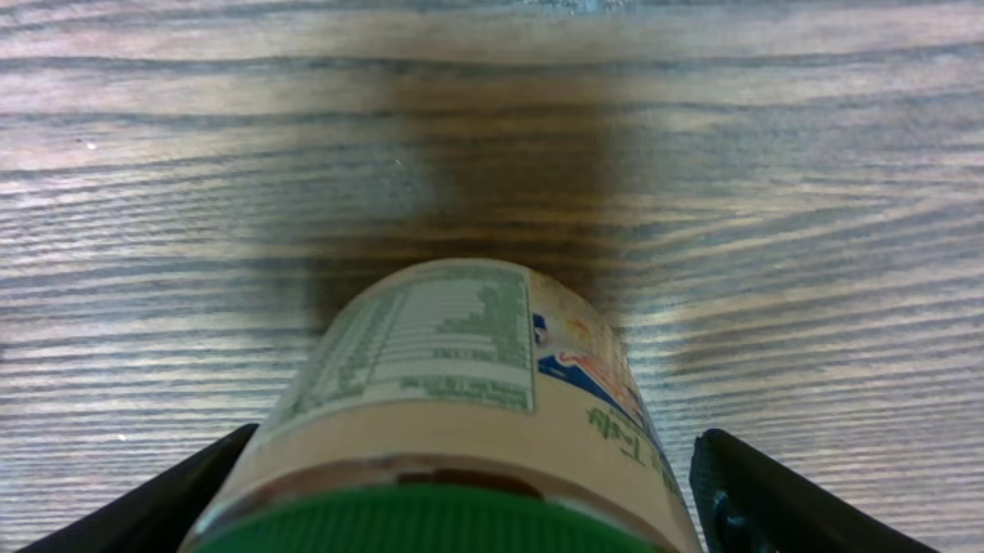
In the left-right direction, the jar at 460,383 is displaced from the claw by 0.3 centimetres left.
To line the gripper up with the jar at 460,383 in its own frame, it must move 3.1 centimetres up.
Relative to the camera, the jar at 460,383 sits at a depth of 6.5 centimetres.
